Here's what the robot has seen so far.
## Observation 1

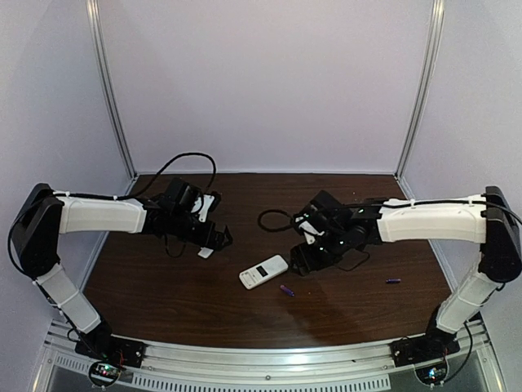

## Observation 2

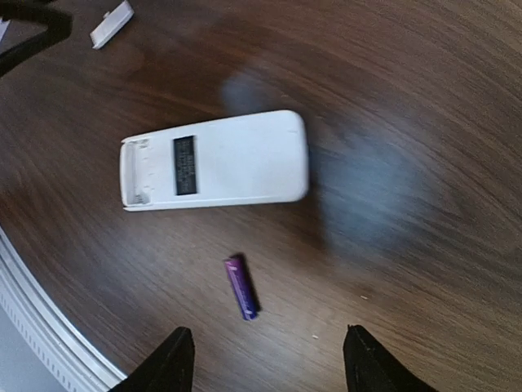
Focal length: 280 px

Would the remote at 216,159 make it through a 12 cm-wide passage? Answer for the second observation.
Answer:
Yes.
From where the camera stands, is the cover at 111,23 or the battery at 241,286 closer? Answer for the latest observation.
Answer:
battery
